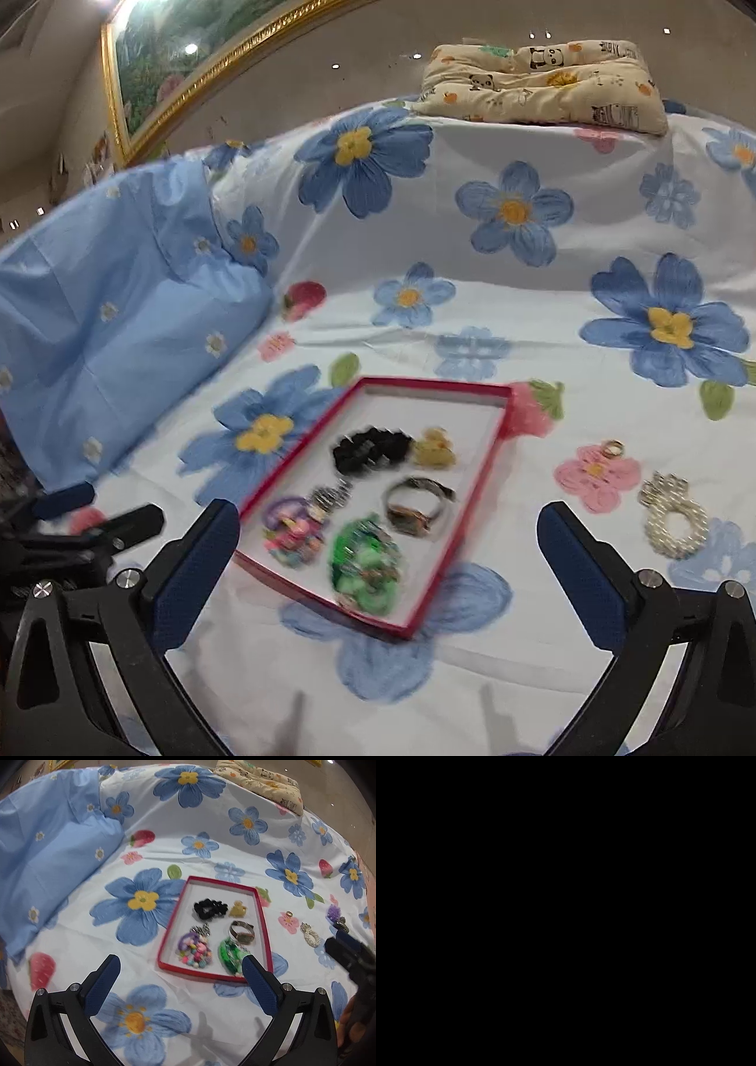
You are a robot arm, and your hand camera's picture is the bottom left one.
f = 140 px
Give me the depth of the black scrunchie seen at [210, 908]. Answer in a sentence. The distance between the lens and the black scrunchie seen at [210, 908] is 35.0 cm.
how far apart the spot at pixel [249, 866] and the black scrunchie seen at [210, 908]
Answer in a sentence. The real-world distance between the spot at pixel [249, 866] and the black scrunchie seen at [210, 908] is approximately 29.5 cm.
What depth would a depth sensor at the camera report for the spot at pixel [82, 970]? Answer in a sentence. The z-distance from the camera to the spot at pixel [82, 970] is 21.4 cm.
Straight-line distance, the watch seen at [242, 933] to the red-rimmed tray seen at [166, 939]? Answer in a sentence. A straight line from the watch seen at [242, 933] to the red-rimmed tray seen at [166, 939] would be 15.6 cm long.
